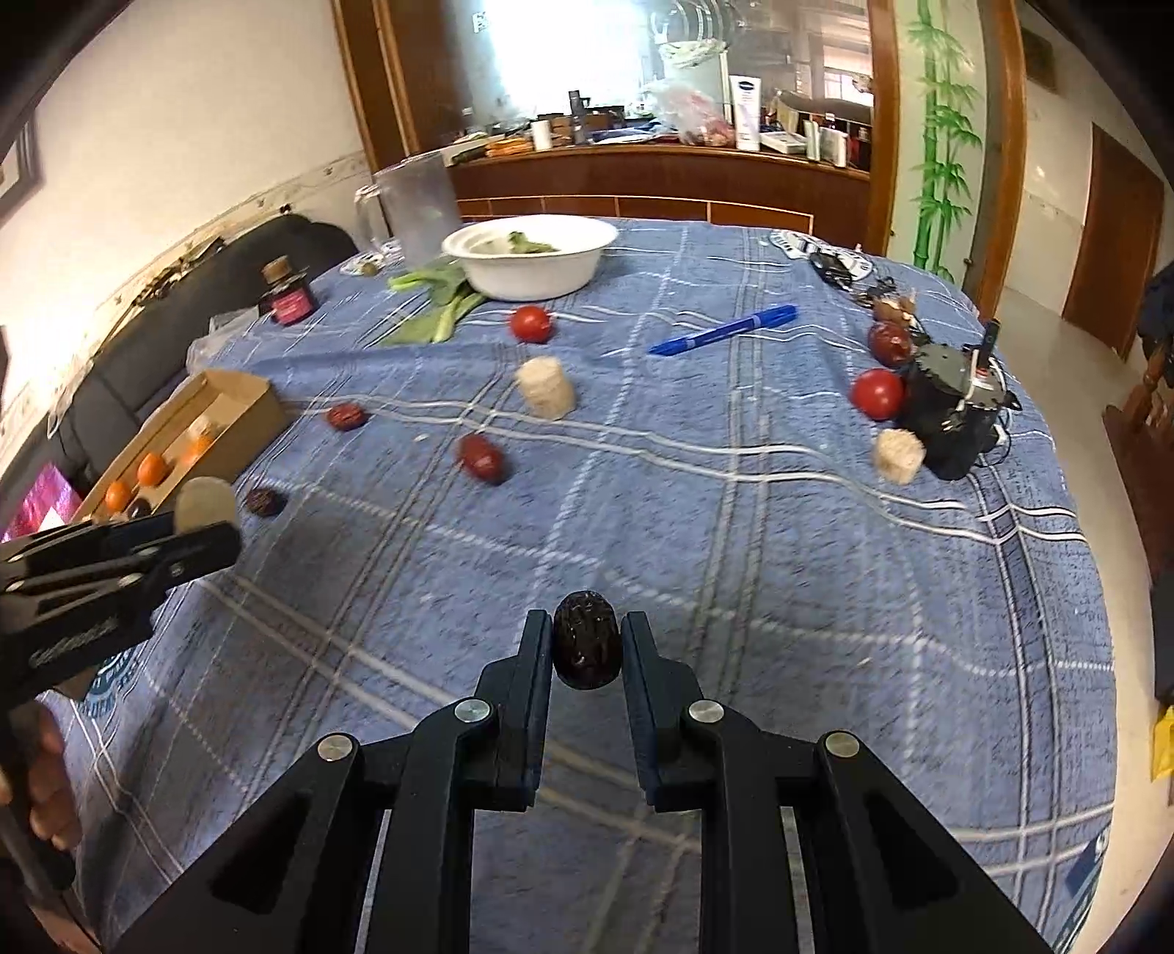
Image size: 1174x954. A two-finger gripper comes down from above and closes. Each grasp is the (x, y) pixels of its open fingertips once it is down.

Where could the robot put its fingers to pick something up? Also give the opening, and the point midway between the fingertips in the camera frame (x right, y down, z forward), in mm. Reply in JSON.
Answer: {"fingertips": [[254, 547], [276, 472]], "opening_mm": 64, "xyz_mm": [-196, 0, 231]}

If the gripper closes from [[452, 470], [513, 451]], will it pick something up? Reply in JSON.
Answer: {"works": true}

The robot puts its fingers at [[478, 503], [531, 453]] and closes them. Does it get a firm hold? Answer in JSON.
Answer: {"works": false, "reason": "slips"}

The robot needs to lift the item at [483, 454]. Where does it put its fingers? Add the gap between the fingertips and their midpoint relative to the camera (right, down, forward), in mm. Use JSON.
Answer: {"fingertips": [[454, 486], [510, 441]], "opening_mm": 39, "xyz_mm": [-50, -22, 226]}

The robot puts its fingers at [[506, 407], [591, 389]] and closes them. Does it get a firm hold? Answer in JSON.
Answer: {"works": true}

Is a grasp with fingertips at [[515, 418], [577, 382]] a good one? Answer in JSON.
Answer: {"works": true}

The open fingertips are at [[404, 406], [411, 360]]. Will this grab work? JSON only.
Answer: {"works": false, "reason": "misses"}

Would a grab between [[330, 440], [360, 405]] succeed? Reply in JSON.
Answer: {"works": true}

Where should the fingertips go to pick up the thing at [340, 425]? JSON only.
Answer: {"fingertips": [[324, 456], [369, 393]]}

